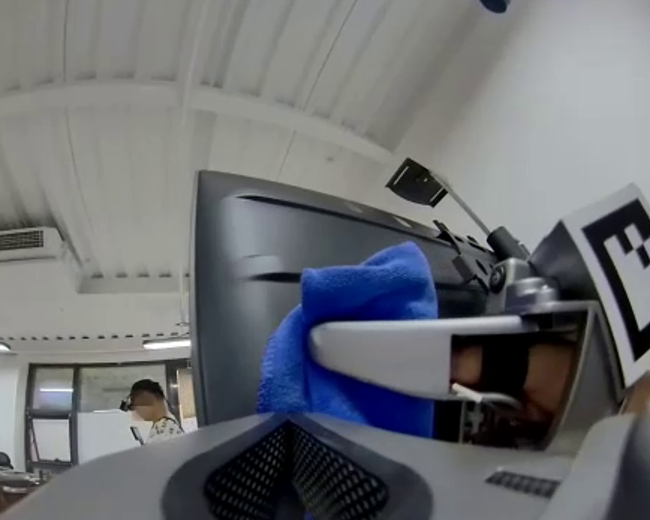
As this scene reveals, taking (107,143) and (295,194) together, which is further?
(107,143)

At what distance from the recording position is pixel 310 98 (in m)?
1.343

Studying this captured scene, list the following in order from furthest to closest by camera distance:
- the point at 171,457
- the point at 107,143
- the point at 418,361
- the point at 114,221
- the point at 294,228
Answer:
the point at 114,221, the point at 107,143, the point at 294,228, the point at 418,361, the point at 171,457

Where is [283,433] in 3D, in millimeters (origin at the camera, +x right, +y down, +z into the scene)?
(-16, 78, 82)

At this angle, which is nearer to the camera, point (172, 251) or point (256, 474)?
point (256, 474)

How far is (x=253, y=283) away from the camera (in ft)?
0.688

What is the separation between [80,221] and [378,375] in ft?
7.264

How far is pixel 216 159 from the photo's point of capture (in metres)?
1.399

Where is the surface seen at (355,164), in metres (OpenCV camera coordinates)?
(0.256, -0.762, 1.822)

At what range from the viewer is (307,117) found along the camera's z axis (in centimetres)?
136.6

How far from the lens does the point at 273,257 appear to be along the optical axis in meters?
0.244

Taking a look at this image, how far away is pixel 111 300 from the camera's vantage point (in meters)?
1.725

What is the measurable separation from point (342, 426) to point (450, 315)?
35.4 centimetres

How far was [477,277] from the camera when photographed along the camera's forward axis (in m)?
0.293

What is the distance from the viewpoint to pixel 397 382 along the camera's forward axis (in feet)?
0.283

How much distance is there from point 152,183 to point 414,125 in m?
1.878

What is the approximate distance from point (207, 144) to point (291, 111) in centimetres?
56.3

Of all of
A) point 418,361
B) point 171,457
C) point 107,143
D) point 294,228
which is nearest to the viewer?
point 171,457

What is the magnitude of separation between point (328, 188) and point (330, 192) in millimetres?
46

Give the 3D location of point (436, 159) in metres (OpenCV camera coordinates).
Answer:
(0.721, -0.650, 1.423)

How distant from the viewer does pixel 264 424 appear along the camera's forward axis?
0.257ft

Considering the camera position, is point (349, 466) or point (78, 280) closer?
point (349, 466)

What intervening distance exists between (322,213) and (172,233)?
1813 mm
